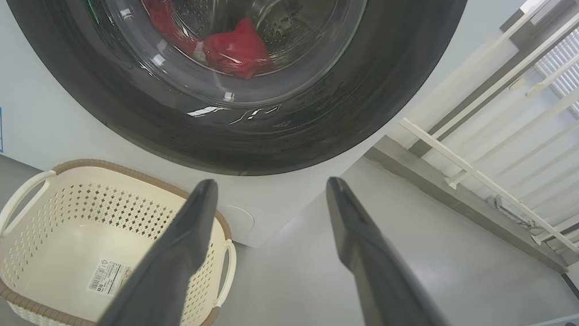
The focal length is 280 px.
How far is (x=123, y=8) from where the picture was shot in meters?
0.314

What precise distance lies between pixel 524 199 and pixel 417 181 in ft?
2.941

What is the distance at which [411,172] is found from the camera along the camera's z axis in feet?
4.961

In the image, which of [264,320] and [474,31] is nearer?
[474,31]

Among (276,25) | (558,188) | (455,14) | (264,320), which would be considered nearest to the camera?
(455,14)

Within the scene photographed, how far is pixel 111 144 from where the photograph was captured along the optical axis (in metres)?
0.435

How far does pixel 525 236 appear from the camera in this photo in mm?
1901

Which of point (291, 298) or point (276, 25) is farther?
point (291, 298)

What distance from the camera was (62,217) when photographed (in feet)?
1.477

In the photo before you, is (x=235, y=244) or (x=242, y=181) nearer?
(x=242, y=181)

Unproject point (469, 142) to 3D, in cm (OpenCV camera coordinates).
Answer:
(100.1, -11.3, 161.4)

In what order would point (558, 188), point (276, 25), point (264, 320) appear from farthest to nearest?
point (558, 188) > point (264, 320) > point (276, 25)

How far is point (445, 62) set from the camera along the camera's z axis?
1.214ft

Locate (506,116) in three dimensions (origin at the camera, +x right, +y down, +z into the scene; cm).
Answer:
(112.6, -24.1, 148.8)

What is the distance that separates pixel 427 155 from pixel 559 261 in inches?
52.45

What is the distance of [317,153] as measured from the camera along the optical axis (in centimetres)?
38.6

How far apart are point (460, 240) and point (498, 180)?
0.619m

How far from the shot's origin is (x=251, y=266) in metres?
0.639

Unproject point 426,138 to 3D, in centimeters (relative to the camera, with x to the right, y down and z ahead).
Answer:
(74.4, -13.5, 157.5)

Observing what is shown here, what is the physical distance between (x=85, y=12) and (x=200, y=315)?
1.372 feet

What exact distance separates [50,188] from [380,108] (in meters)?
0.469

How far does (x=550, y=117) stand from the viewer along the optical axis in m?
1.456

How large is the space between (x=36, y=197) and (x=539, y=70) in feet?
6.117
